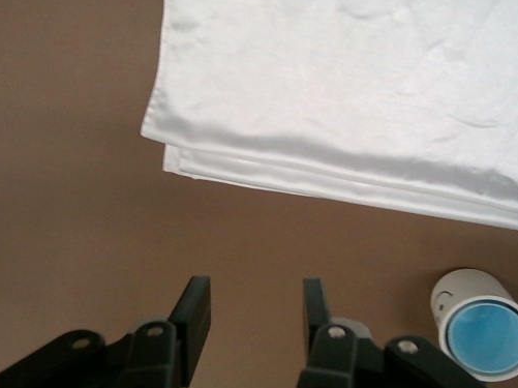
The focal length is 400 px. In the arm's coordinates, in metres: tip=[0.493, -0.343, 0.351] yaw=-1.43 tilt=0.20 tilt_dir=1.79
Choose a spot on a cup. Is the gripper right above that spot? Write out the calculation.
Cup: pixel (483, 337)
Where the gripper would land: (327, 180)
Gap right in the picture ≈ 0.171 m
Gap up in the picture ≈ -0.157 m
Picture right, in the arm's axes = (cos(yaw), sin(yaw)) = (cos(-1.43), sin(-1.43)) = (0.140, -0.990)
Picture up, in the arm's axes = (-sin(yaw), cos(yaw)) = (0.990, 0.140)
Move = gap right * picture right + gap up * picture up = 0.171 * (0.140, -0.990) + (-0.157) * (0.990, 0.140) = (-0.131, -0.191) m
New position = tip + move = (0.493, -0.343) + (-0.131, -0.191) = (0.362, -0.534) m
Length of the move = sqrt((-0.131)^2 + (-0.191)^2) = 0.232 m
Lined up (within 0.02 m)? 0.232 >= 0.02, so no
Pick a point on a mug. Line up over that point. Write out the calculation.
Mug: pixel (463, 287)
Where the gripper would land: (327, 180)
Gap right in the picture ≈ 0.154 m
Gap up in the picture ≈ -0.111 m
Picture right, in the arm's axes = (cos(yaw), sin(yaw)) = (cos(-1.43), sin(-1.43)) = (0.140, -0.990)
Picture up, in the arm's axes = (-sin(yaw), cos(yaw)) = (0.990, 0.140)
Move = gap right * picture right + gap up * picture up = 0.154 * (0.140, -0.990) + (-0.111) * (0.990, 0.140) = (-0.088, -0.168) m
New position = tip + move = (0.493, -0.343) + (-0.088, -0.168) = (0.405, -0.511) m
Length of the move = sqrt((-0.088)^2 + (-0.168)^2) = 0.190 m
Lined up before the move (within 0.02 m)? 0.190 >= 0.02, so no
